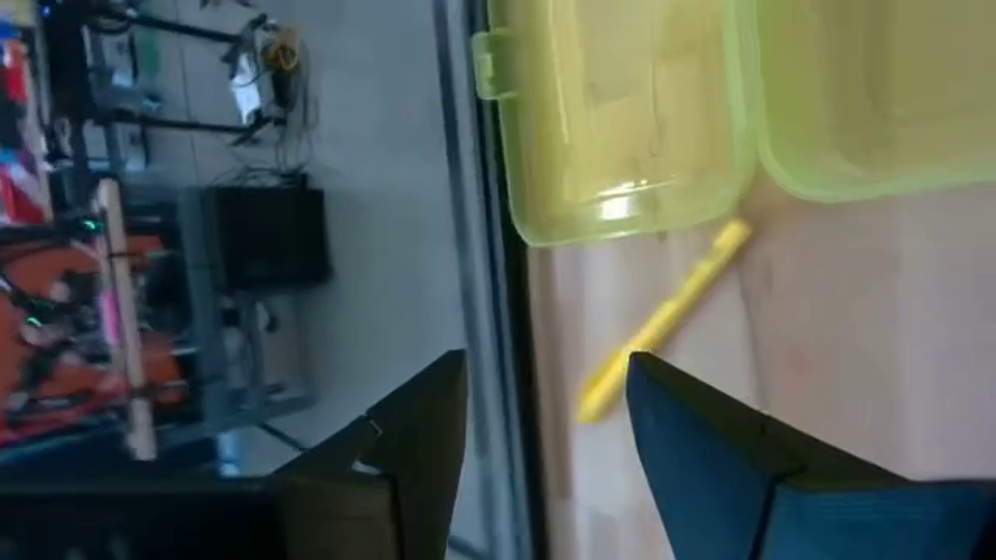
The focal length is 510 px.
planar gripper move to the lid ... 1.9 inches to the right, 2.0 inches up.
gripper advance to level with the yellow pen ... 4.9 inches.
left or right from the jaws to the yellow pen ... Right.
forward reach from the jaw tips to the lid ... 6.6 inches.
